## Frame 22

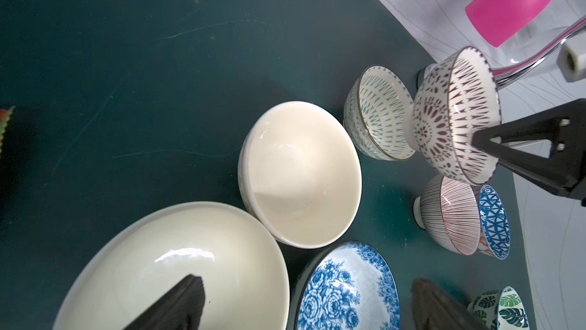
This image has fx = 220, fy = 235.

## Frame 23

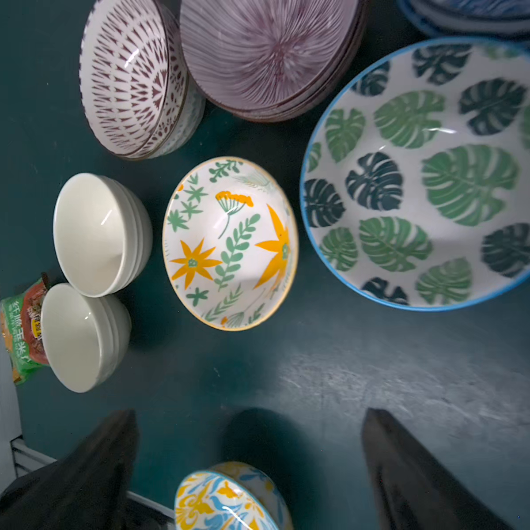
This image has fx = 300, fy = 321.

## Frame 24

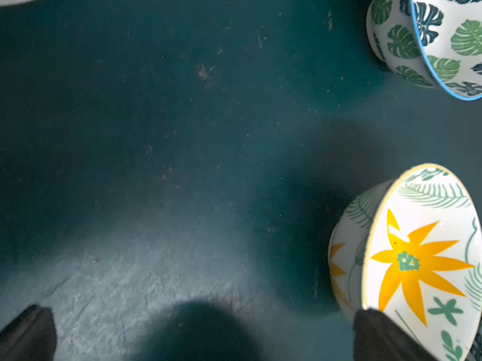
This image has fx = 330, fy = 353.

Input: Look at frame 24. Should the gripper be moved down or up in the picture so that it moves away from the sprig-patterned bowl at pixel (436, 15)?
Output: Down.
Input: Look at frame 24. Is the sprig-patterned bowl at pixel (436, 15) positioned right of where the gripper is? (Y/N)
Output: Y.
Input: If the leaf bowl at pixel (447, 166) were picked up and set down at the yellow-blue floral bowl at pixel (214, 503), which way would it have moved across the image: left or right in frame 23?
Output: Left.
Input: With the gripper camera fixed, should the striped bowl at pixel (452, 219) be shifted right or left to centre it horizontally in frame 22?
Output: Left.
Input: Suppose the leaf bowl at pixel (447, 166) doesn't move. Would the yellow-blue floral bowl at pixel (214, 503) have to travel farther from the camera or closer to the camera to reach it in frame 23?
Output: Closer.
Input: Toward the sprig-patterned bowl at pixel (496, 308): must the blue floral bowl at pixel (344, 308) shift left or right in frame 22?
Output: Right.
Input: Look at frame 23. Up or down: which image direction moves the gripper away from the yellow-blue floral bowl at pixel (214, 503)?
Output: Up.
